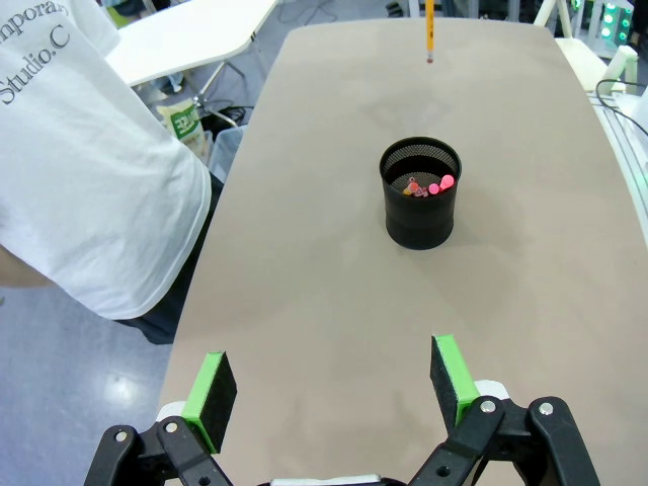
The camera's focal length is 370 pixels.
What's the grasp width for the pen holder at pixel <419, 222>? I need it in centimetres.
About 7.1 centimetres.
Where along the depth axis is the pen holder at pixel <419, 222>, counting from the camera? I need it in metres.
About 0.370 metres.
